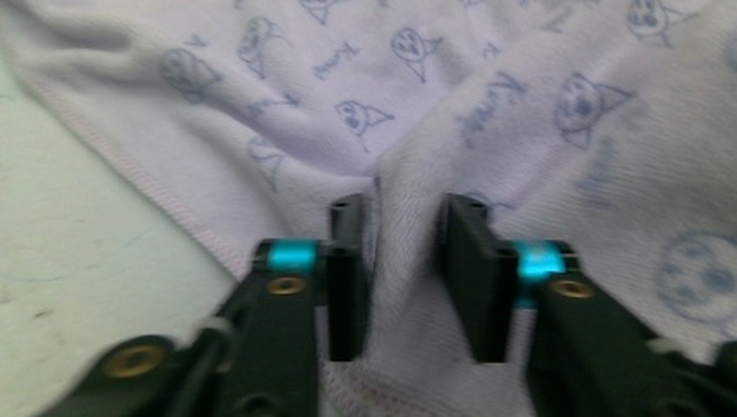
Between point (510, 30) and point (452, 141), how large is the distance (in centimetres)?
10.7

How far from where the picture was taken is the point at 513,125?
135 mm

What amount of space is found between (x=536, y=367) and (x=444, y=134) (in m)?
0.076

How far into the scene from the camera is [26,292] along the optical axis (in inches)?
4.90

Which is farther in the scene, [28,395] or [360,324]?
[28,395]

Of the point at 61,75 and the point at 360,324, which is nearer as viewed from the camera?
the point at 360,324

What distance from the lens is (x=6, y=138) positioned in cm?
14.9

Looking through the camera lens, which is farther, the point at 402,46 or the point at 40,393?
the point at 402,46

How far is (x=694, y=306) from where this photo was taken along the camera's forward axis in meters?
0.109

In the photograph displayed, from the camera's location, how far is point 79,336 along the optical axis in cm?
12.0

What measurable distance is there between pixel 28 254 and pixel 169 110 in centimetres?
7.3

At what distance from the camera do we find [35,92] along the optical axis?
0.159m

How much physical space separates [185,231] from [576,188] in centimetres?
13.7

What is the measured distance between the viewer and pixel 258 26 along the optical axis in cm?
18.3

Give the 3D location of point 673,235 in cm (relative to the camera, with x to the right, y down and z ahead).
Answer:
(9.2, 0.8, 11.3)

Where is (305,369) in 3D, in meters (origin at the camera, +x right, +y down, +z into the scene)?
(-0.009, 0.022, 0.052)

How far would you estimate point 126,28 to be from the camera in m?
0.170

